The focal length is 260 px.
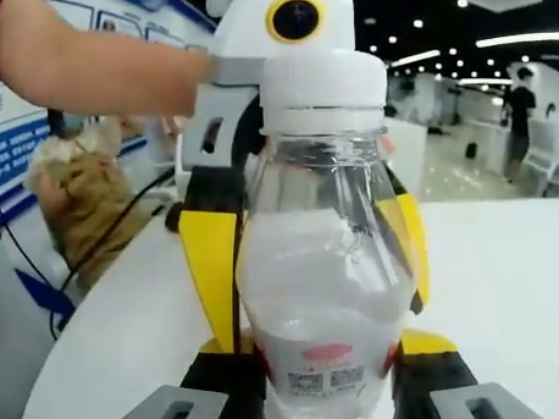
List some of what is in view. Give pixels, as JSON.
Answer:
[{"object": "brown bag", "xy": [83, 218]}]

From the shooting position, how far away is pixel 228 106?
0.122m

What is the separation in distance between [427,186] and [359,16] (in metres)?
3.395

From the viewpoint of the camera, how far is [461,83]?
11.673 ft

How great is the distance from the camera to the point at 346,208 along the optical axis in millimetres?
63

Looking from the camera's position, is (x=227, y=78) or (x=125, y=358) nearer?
(x=227, y=78)

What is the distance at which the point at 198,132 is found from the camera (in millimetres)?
116

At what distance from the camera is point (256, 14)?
3.80 inches

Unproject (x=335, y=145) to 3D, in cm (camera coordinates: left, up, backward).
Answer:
(-1.3, 1.5, -6.0)

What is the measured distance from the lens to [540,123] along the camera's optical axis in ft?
4.463

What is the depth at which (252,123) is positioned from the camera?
135 millimetres

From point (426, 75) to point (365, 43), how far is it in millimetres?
1326

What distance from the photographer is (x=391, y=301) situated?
63 mm

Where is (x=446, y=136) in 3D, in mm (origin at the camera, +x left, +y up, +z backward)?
(-3067, 1439, -4011)

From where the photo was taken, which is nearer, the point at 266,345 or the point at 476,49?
the point at 266,345

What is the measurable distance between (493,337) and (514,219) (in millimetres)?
296

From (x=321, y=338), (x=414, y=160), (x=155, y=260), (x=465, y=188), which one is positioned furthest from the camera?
(x=465, y=188)

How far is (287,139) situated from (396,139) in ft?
6.127
